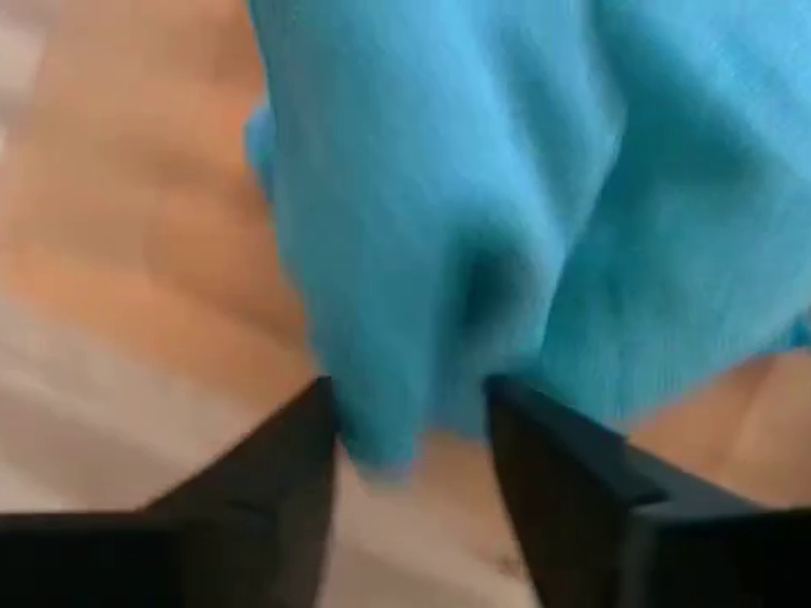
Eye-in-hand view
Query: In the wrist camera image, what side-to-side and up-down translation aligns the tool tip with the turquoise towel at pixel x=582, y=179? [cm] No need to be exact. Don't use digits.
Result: right by three centimetres and up by four centimetres
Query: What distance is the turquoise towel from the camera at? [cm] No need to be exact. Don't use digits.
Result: ten centimetres
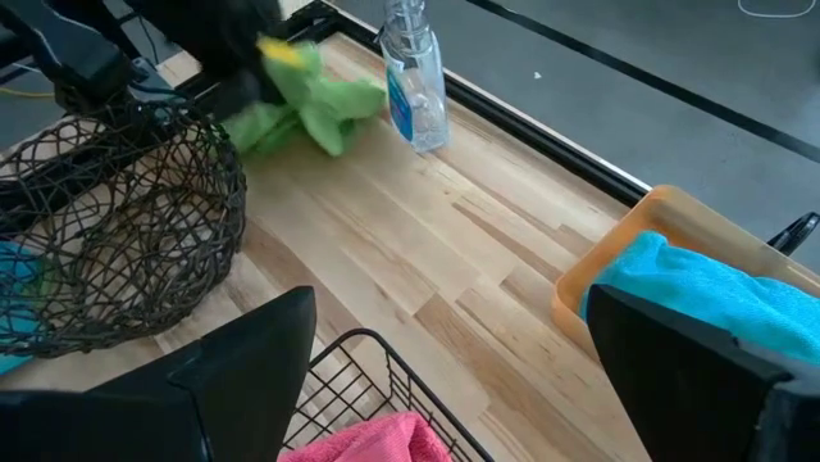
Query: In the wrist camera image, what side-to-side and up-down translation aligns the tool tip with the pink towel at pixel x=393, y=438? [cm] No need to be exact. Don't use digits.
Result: left by three centimetres and down by twenty centimetres
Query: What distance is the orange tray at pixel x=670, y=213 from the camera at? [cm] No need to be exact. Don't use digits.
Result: forty-three centimetres
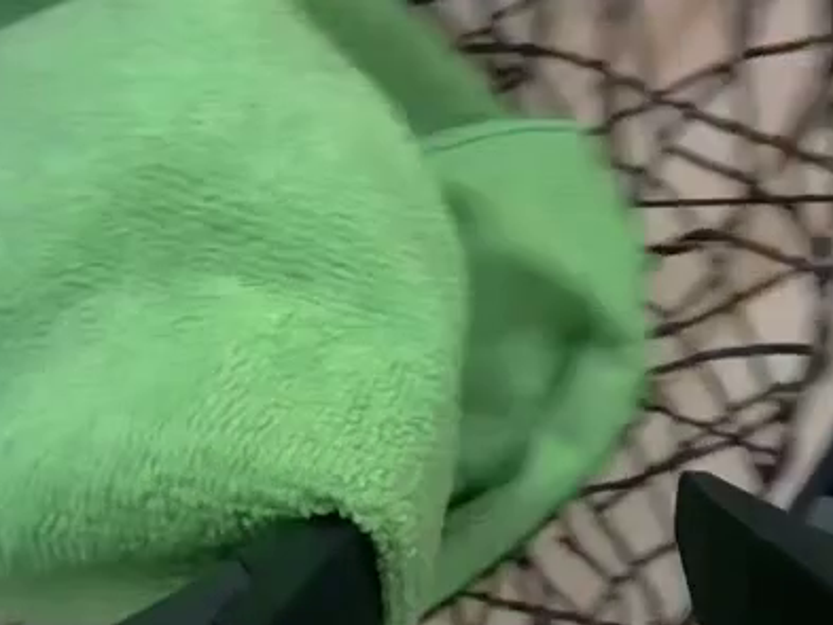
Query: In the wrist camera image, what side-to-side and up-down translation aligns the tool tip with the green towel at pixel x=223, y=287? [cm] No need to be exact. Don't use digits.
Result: left by five centimetres and up by four centimetres
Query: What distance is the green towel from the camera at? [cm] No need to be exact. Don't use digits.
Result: ten centimetres
